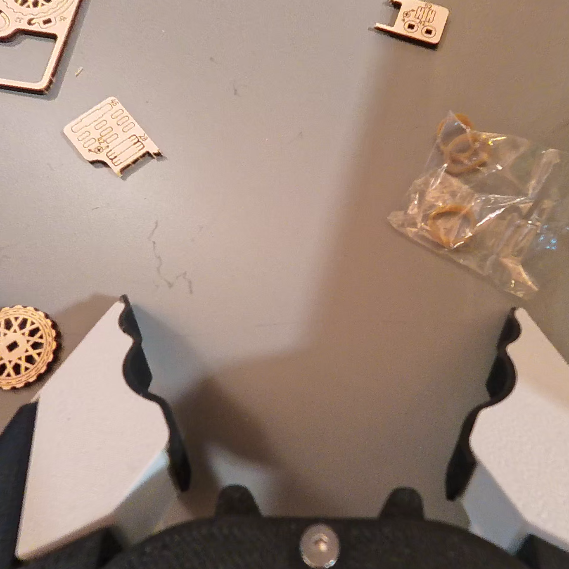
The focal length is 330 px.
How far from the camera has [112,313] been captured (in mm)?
117

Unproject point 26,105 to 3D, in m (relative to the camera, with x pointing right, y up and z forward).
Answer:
(-0.118, 0.081, 0.182)

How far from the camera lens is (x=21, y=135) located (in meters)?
0.18

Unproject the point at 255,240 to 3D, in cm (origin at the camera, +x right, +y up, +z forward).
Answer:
(-1.1, 1.7, 15.2)

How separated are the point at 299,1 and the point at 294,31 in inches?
0.72

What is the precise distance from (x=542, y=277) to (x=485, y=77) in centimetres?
10.2

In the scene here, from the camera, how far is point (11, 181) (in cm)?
17.1

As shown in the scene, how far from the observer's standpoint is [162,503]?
66mm

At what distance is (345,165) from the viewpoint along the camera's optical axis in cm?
15.8

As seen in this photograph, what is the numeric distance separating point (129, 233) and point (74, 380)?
0.278ft

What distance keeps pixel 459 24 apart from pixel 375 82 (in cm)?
5.5

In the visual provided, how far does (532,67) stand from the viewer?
162 millimetres

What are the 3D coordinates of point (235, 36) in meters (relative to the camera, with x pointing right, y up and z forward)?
(-0.021, 0.120, 0.183)

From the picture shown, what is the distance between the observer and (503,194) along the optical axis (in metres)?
0.14

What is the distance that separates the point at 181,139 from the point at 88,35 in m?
0.07

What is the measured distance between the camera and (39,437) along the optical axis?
7.4 centimetres

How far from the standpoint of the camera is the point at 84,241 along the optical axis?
16.0cm

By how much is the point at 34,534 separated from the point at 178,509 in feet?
0.27
